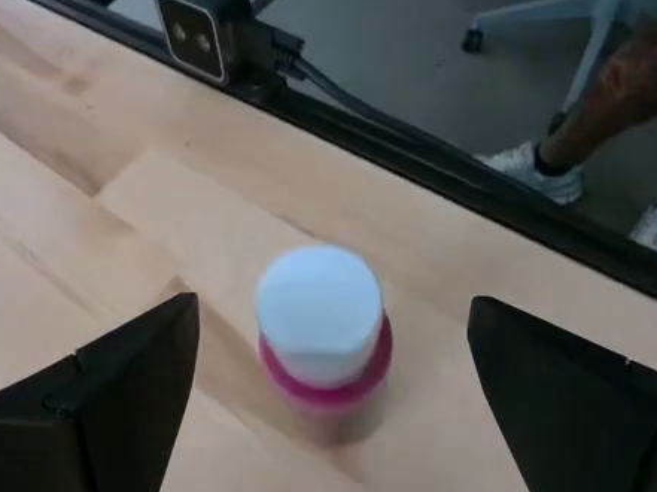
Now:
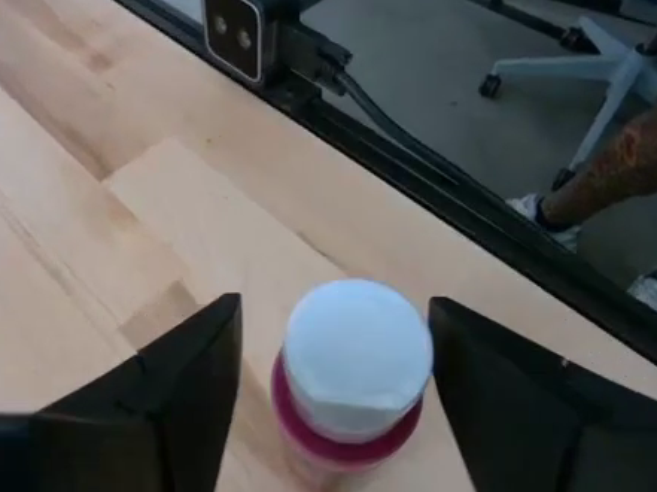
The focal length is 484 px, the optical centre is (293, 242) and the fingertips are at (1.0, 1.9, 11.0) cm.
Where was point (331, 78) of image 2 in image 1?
[290, 65]
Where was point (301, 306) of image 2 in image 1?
[265, 279]
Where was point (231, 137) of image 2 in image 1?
[207, 138]
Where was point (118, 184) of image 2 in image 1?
[108, 197]
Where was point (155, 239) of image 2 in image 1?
[150, 242]
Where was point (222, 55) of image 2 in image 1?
[187, 61]
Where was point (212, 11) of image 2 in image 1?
[170, 20]
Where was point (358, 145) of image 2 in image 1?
[327, 125]
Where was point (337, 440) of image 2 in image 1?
[322, 387]
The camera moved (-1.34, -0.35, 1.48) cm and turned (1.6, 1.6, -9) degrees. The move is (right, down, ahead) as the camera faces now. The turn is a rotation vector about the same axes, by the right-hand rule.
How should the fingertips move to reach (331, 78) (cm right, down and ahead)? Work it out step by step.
In image 1: (290, 65)
Lens distortion: small
Without the rotation = (290, 65) rotated by (-1.6, -1.6, 9) degrees = (303, 81)
Shift in x = 303 - 331 = -28 px
Pixels from centre = 303 - 293 = 10 px
Depth = (focal length · move right - pixels from centre · move ahead) / shift = (484 · (-1.34) - 10 · 1.48) / (-28) = (-648.56 - 14.8) / (-28) = -663.36 / (-28) = 23.7 cm
Right of the camera = (x - centre x) · depth / focal length = (331 - 293) · 23.7 / 484 = 1.9 cm
Down from the camera = (y - centre y) · depth / focal length = (78 - 242) · 23.7 / 484 = -8.0 cm
Offset = (right, down, depth) - fingertips = (1.9, -8.0, 23.7) - (1.0, 1.9, 11.0) = (0.9, -9.9, 12.7) cm
Between the fingers? no
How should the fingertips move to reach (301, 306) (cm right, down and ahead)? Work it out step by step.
In image 1: (265, 279)
Lens distortion: small
Without the rotation = (265, 279) rotated by (-1.6, -1.6, 9) degrees = (245, 287)
Shift in x = 245 - 301 = -56 px
Pixels from centre = 245 - 293 = -48 px
Depth = (focal length · move right - pixels from centre · move ahead) / shift = (484 · (-1.34) - (-48) · 1.48) / (-56) = (-648.56 - (-71.04)) / (-56) = -577.52 / (-56) = 10.3 cm
Right of the camera = (x - centre x) · depth / focal length = (301 - 293) · 10.3 / 484 = 0.2 cm
Down from the camera = (y - centre y) · depth / focal length = (306 - 242) · 10.3 / 484 = 1.4 cm
Offset = (right, down, depth) - fingertips = (0.2, 1.4, 10.3) - (1.0, 1.9, 11.0) = (-0.8, -0.5, -0.7) cm
Between the fingers? yes
